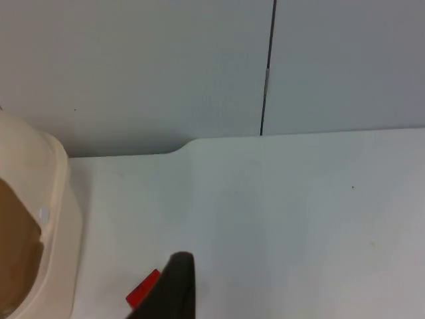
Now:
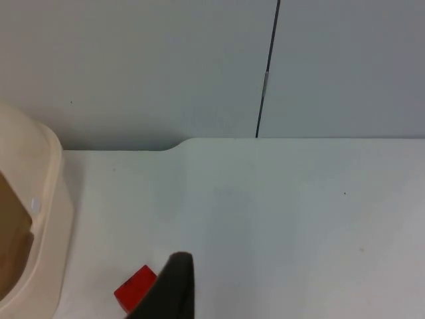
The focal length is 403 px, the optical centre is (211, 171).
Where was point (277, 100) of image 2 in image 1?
[279, 96]
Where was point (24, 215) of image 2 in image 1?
[33, 225]
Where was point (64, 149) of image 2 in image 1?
[69, 156]
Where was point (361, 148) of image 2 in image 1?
[367, 140]
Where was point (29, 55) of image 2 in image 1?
[30, 66]
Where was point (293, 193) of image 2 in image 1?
[301, 189]
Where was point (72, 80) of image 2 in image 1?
[74, 88]
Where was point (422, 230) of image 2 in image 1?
out of view
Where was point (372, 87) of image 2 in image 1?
[375, 78]
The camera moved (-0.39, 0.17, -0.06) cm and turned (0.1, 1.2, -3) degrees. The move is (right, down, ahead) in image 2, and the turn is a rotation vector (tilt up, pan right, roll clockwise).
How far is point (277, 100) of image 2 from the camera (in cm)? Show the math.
Match in image 1: (279, 96)
Lens distortion: small
With the camera's turn undone = (279, 96) rotated by (-0.1, -1.2, 3) degrees = (274, 100)
Parallax in x = 274 − 277 = -3 px, too small to triangulate
Depth ≈ 62.5 cm
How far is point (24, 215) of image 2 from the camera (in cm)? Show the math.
Match in image 1: (33, 225)
Lens distortion: small
With the camera's turn undone = (33, 225) rotated by (-0.1, -1.2, 3) degrees = (20, 217)
Parallax in x = 20 − 24 = -4 px, too small to triangulate
Depth ≈ 42.3 cm
